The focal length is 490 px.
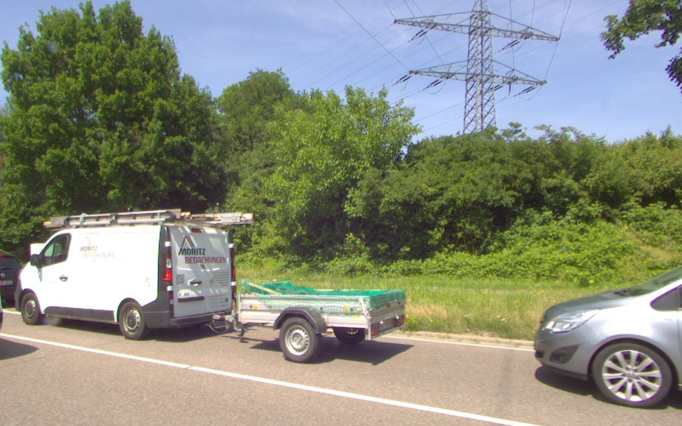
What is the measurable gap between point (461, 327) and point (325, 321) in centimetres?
347

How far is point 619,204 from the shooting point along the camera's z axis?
1917cm

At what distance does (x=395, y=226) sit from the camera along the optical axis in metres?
18.9

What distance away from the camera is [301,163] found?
19004 mm

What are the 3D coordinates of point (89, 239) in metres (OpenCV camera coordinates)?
(-4.61, 0.46, 8.52)

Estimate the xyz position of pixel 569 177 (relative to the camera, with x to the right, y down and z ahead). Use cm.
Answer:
(845, -122, 1917)

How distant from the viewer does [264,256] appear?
80.4 ft

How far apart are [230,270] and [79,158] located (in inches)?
750

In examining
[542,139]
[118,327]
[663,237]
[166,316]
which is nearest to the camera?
[166,316]

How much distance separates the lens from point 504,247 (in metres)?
18.6

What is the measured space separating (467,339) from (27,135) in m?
25.6

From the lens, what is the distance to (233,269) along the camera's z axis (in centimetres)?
906

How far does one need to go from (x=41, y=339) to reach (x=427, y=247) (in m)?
14.3

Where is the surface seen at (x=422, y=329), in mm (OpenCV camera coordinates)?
(1490, 2085, 9050)

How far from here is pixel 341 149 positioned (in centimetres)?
2000

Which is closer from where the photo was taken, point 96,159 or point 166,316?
point 166,316

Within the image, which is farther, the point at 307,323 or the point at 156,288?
the point at 156,288

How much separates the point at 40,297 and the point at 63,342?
85.3 inches

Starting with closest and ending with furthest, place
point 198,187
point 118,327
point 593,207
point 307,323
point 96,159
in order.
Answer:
point 307,323, point 118,327, point 593,207, point 96,159, point 198,187

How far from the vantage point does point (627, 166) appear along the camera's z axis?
18.9 metres

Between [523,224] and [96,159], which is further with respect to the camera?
[96,159]

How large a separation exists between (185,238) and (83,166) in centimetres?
2303

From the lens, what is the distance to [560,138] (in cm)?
1913
